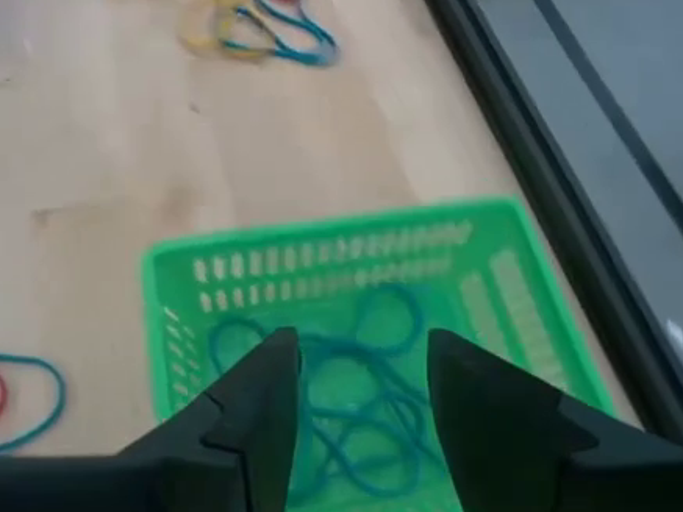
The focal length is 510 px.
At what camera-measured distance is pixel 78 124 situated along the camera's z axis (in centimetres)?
25.8

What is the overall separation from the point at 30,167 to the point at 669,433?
1.065 feet

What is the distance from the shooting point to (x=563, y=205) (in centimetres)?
27.2

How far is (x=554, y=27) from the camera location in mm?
1797

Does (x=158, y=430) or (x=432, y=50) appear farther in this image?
(x=432, y=50)

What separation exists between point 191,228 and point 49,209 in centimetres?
6.7

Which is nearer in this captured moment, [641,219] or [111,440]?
[111,440]

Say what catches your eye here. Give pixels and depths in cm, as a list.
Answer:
- green basket (343, 370): 22.5 cm

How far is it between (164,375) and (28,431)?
8.2 centimetres

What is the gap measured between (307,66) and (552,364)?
0.705 feet

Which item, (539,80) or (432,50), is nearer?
(432,50)

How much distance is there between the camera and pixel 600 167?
152.5cm

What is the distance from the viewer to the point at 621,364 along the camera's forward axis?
0.249 m

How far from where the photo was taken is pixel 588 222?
269mm

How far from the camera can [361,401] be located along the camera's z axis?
22.0cm

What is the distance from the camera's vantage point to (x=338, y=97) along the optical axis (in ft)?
0.982

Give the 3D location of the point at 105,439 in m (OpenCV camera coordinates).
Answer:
(-0.094, 0.073, 0.196)

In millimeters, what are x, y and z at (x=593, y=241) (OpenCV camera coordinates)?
(129, -7, 267)
